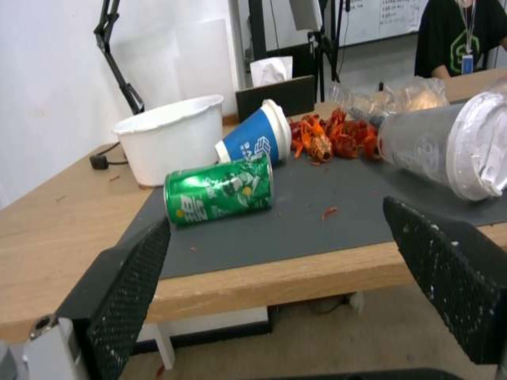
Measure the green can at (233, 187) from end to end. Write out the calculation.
Physical size ≈ 14.1 cm
Opposite edges: (165, 201), (272, 180)
Size in the image = sqrt((272 - 165)^2 + (201 - 180)^2) = 109 px
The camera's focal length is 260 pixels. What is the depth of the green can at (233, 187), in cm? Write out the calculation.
Distance from the camera = focal length * physical size / size in the image = 260 * 14.1 / 109 = 33.6 cm
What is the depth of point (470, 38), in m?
1.681
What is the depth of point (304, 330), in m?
1.209
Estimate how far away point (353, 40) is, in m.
2.394
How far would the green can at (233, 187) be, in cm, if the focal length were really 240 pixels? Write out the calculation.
Distance from the camera = focal length * physical size / size in the image = 240 * 14.1 / 109 = 31.0 cm
